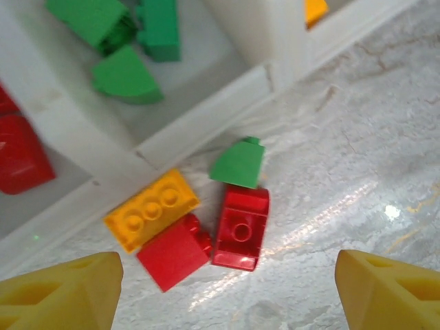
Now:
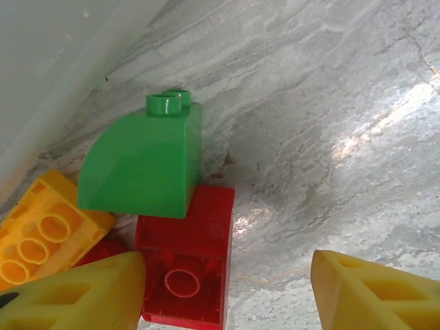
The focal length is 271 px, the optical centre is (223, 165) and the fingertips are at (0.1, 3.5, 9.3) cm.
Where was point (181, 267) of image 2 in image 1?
[243, 222]
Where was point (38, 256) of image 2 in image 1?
[153, 214]
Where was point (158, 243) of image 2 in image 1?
[236, 206]
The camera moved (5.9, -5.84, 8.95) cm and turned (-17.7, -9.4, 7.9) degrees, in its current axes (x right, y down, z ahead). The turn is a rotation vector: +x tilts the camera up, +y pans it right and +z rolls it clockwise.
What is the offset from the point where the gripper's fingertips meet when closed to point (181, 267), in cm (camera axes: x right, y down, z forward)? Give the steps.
Same point in image 1: (243, 222)
Lens distortion: small
Without the rotation = (243, 222) rotated by (17.7, 9.4, -7.9) degrees = (290, 131)
Disparity in y = 131 - 267 = -136 px
Pixels from centre = 131 - 165 = -34 px
Depth = (focal length × move down - pixels from centre × move ahead) / disparity = (271 × (-5.84) - (-34) × 8.95) / (-136) = (-1582.64 - (-304.3)) / (-136) = -1278.34 / (-136) = 9.4 cm
Right of the camera = (x - centre x) × depth / focal length = (181 - 223) × 9.4 / 271 = -1.5 cm
Down from the camera = (y - centre y) × depth / focal length = (267 - 165) × 9.4 / 271 = 3.5 cm
Offset = (right, down, depth) - fingertips = (-1.5, 3.5, 9.4) - (0.1, 3.5, 9.3) = (-1.6, 0.0, 0.1) cm
If I closed now, would that point be between the fingertips? yes
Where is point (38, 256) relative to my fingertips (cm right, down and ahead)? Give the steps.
Same point in image 1: (153, 214)
Lens distortion: small
Without the rotation = (153, 214) rotated by (17.7, 9.4, -7.9) degrees = (201, 135)
Disparity in x = 201 - 38 = 163 px
Pixels from centre = 201 - 223 = -22 px
Depth = (focal length × move right - pixels from centre × move ahead) / disparity = (271 × 5.9 - (-22) × 8.95) / 163 = (1598.9 - (-196.9)) / 163 = 1795.8 / 163 = 11.0 cm
Right of the camera = (x - centre x) × depth / focal length = (38 - 223) × 11.0 / 271 = -7.5 cm
Down from the camera = (y - centre y) × depth / focal length = (256 - 165) × 11.0 / 271 = 3.7 cm
Offset = (right, down, depth) - fingertips = (-7.5, 3.7, 11.0) - (0.1, 3.5, 9.3) = (-7.6, 0.2, 1.7) cm
If I closed now, would that point be between the fingertips? no
